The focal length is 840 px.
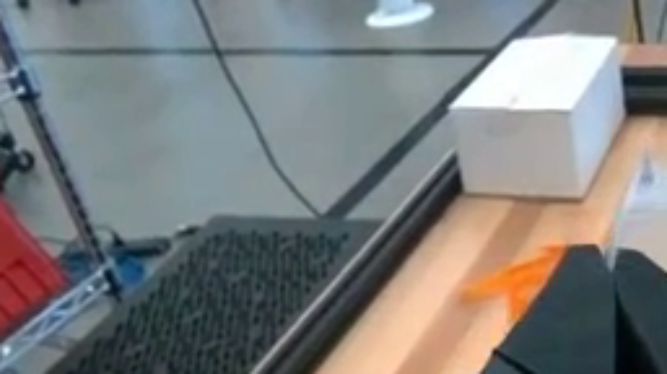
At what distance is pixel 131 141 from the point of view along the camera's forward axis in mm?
3015

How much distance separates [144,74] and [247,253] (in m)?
2.76

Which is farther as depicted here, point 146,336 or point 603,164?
point 146,336

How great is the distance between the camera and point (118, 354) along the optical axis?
89.5 centimetres

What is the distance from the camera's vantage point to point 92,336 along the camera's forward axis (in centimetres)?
93.8

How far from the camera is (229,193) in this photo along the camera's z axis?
2.49 m

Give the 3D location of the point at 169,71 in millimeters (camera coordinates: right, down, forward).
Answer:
(-628, -468, 3590)

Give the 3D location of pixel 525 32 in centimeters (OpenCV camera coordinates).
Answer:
(71.3, -57.8, 306.0)

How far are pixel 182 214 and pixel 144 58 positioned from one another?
158.4 cm

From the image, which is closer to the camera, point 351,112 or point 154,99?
point 351,112

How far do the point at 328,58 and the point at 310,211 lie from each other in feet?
3.79

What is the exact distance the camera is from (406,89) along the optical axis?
283.6 centimetres

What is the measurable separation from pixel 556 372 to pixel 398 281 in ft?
1.79

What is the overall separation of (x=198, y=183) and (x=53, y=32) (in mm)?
2306

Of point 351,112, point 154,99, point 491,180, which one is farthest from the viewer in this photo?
point 154,99

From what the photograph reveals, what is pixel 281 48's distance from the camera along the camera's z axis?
3.53 metres

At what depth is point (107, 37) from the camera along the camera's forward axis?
4286mm

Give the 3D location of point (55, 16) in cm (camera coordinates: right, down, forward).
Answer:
(-142.2, -90.9, 485.1)

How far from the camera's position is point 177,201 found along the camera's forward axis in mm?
2528

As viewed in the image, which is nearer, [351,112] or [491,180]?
[491,180]

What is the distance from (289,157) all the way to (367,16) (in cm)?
126.4

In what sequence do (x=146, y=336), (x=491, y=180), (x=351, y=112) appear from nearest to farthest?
(x=491, y=180) < (x=146, y=336) < (x=351, y=112)

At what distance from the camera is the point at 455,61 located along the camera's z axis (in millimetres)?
2975
